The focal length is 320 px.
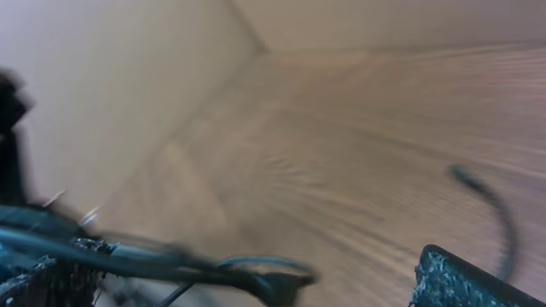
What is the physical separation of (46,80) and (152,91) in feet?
0.84

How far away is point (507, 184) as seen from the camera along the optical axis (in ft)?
0.87

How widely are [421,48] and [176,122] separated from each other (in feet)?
2.29

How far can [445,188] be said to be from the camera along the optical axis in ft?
0.97

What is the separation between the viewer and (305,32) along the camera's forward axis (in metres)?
0.71

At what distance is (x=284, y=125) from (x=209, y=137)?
0.26m

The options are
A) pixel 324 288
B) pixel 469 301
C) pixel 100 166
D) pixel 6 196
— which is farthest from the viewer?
pixel 100 166

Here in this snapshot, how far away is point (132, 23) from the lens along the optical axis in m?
0.83

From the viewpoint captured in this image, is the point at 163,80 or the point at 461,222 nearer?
the point at 461,222

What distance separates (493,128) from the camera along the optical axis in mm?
309

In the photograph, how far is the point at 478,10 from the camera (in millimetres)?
369

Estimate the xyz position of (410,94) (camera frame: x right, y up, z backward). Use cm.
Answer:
(17.6, 7.6, -41.6)

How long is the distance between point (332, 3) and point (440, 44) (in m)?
0.20

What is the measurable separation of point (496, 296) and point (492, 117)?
1.008 ft

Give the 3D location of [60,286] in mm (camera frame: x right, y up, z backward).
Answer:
(-50, -31, -74)

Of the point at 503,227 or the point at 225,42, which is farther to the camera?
the point at 225,42

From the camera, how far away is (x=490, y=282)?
72 millimetres

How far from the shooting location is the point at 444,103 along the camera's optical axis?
36.8 cm

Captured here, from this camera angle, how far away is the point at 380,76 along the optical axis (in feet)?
1.60

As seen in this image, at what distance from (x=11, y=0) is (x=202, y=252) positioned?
75.2cm

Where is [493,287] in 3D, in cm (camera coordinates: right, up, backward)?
(4.6, -2.8, -7.0)

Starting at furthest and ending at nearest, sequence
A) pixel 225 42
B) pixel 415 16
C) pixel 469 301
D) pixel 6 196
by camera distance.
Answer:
pixel 225 42, pixel 415 16, pixel 6 196, pixel 469 301
